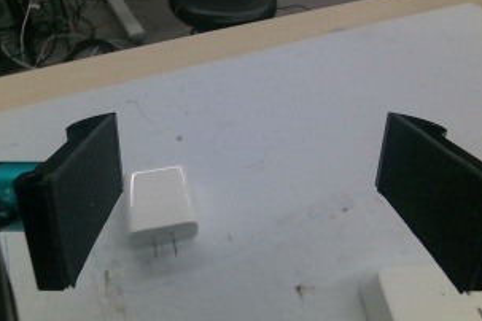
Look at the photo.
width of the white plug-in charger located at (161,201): 4.5 cm
